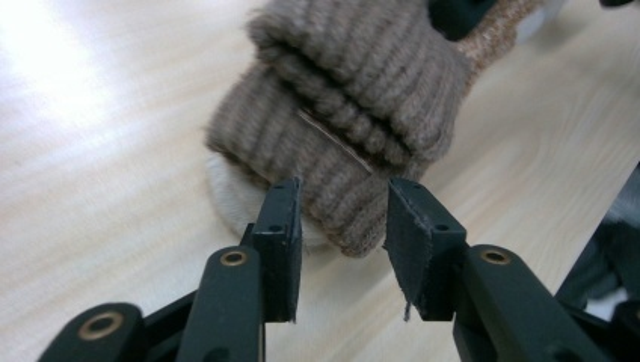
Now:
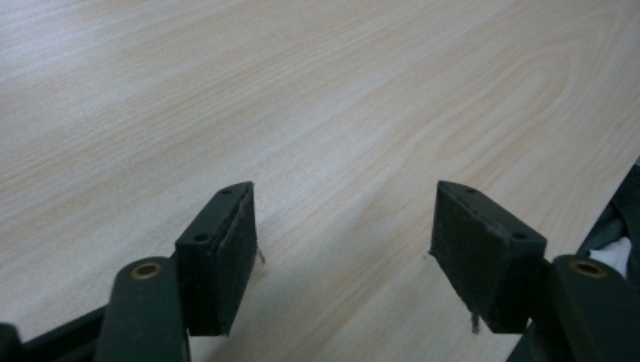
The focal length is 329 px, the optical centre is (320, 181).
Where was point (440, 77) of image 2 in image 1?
hidden
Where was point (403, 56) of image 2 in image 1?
hidden
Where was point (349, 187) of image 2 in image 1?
hidden
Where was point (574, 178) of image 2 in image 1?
[549, 232]
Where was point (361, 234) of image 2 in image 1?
[370, 276]
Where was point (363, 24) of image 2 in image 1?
hidden
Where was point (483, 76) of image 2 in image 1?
[468, 147]
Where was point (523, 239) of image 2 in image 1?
on the gripper
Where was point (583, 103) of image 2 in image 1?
[554, 168]
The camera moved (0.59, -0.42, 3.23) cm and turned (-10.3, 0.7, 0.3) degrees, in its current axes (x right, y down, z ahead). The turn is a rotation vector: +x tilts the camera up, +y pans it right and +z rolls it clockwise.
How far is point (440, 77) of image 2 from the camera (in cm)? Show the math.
Match in image 1: hidden, so can't triangulate
Estimated depth ≈ 17.3 cm
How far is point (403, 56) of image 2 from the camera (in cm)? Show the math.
Match in image 1: hidden, so can't triangulate
Estimated depth ≈ 17.5 cm
